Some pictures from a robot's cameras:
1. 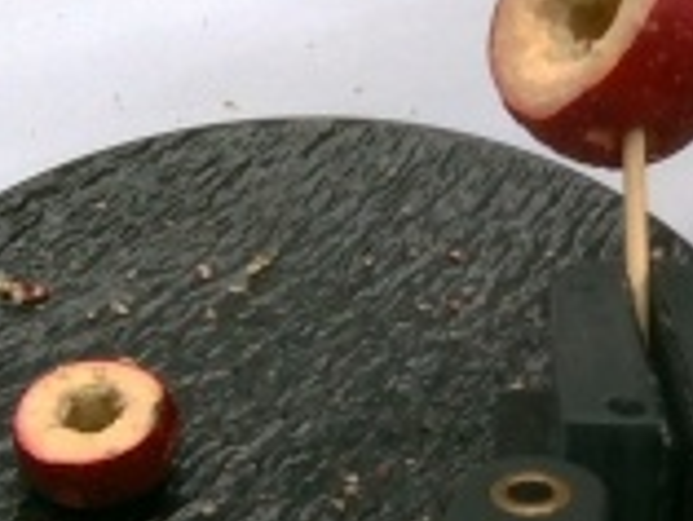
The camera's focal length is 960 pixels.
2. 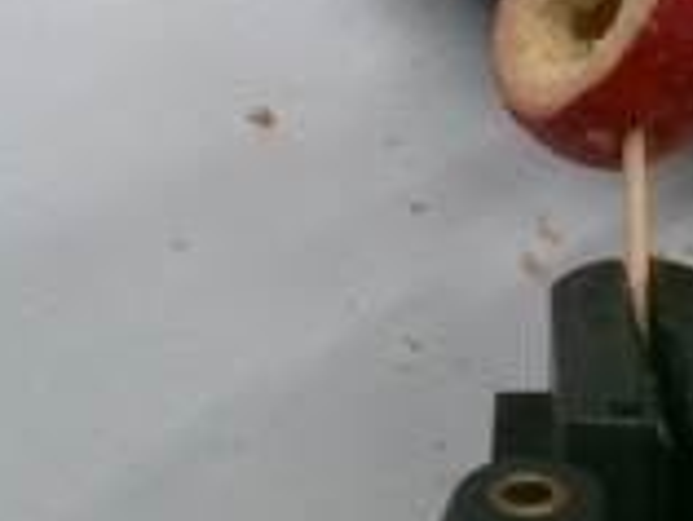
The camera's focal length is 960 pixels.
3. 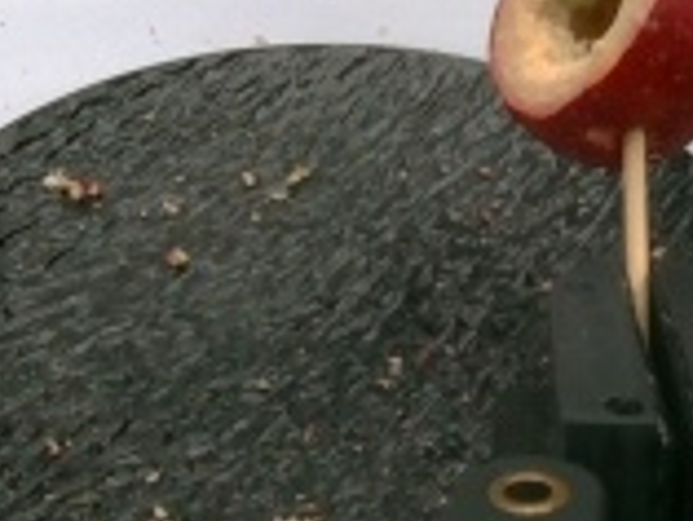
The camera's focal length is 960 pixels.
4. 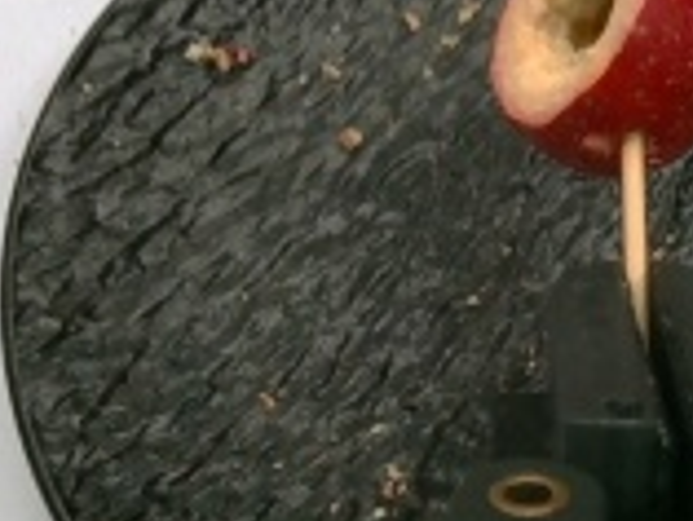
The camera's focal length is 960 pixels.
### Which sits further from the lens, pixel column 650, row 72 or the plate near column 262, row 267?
Probably the plate near column 262, row 267.

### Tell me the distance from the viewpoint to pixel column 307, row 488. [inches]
6.4 inches.

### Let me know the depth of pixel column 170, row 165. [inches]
Pixel column 170, row 165 sits about 7.6 inches away.

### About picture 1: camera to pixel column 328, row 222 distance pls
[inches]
The camera is 10.1 inches from pixel column 328, row 222.

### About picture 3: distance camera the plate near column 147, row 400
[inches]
Roughly 8.1 inches from the viewpoint.

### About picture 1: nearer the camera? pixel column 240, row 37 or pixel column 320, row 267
That would be pixel column 320, row 267.

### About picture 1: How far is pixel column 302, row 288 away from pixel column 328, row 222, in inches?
Roughly 0.9 inches in a straight line.

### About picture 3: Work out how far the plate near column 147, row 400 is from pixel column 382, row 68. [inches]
My estimate is 4.9 inches.

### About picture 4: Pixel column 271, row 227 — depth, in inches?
Around 7.4 inches.

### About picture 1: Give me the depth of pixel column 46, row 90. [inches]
Looks like 12.7 inches.

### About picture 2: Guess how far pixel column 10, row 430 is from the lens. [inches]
Estimated at 5.4 inches.

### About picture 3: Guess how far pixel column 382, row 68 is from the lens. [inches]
Depth: 11.2 inches.

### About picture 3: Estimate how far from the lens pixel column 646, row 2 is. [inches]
Close to 3.5 inches.

